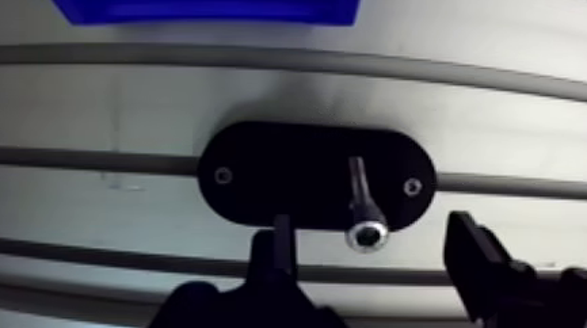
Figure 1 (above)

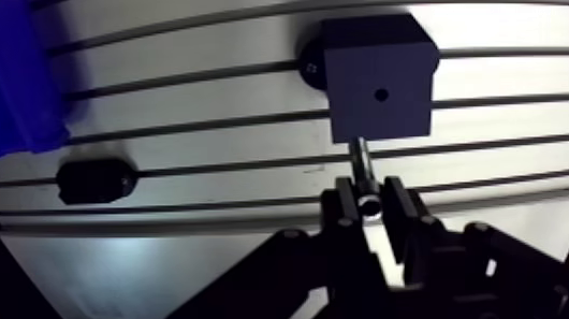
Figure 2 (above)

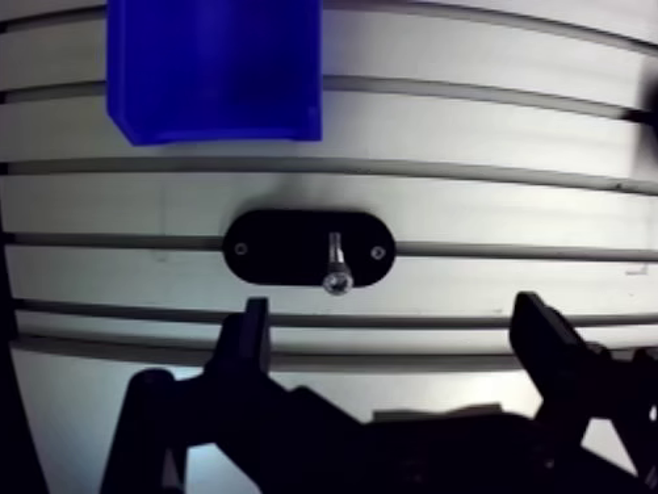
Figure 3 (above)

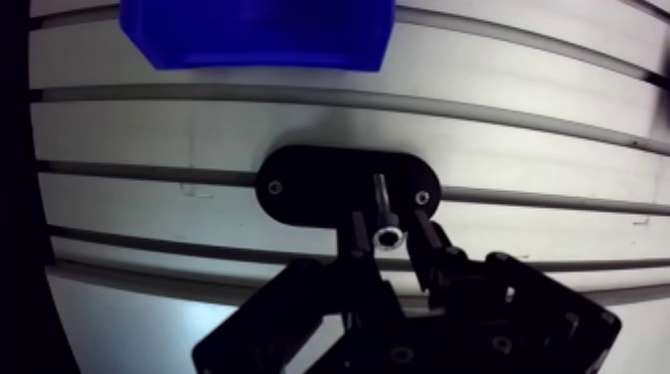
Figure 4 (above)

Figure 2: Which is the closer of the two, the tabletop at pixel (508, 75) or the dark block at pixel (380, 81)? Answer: the dark block
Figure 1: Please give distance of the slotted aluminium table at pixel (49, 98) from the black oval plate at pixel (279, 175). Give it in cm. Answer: 11.3 cm
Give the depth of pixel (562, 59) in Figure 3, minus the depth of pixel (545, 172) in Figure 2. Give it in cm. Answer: -11.4 cm
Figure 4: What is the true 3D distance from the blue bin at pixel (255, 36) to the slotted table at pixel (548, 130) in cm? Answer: 18.5 cm
